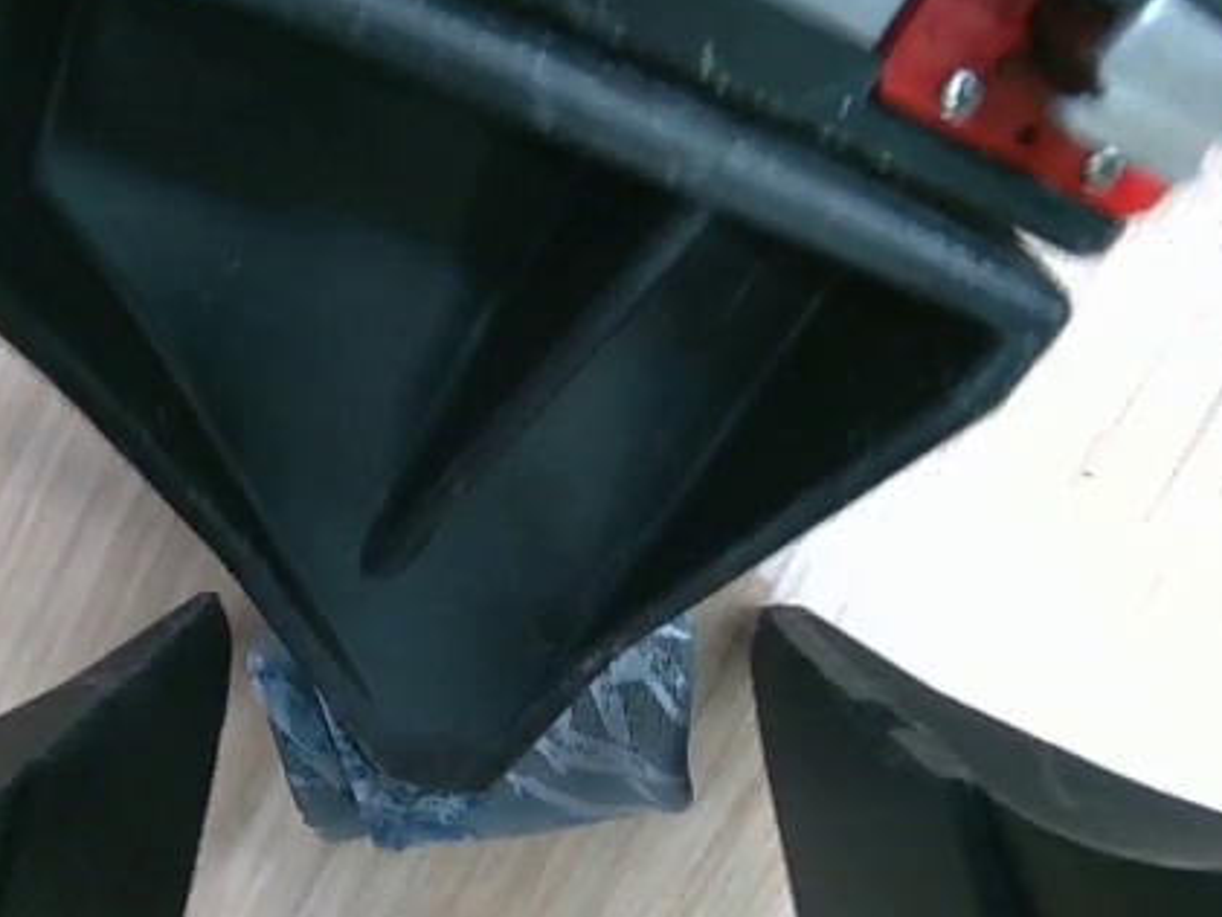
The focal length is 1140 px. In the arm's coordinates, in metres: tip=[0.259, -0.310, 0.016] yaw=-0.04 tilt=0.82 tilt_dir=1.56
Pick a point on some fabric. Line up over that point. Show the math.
Fabric: at (611, 758)
Going straight down, the gripper lands at: (499, 621)
Offset right in the image ≈ 0.013 m
Offset up in the image ≈ -0.011 m
Image right, in the arm's axes = (cos(yaw), sin(yaw)) = (cos(-0.04), sin(-0.04)) = (0.999, -0.040)
Image up, in the arm's axes = (-sin(yaw), cos(yaw)) = (0.040, 0.999)
Move = offset right × image right + offset up × image up = 0.013 × (0.999, -0.040) + (-0.011) × (0.040, 0.999) = (0.013, -0.012) m
Goal = tip + move = (0.259, -0.310) + (0.013, -0.012) = (0.272, -0.322) m
Length of the move = √(0.013² + (-0.012)²) = 0.018 m
Lined up already (within 0.02 m)? 0.018 < 0.02, so yes
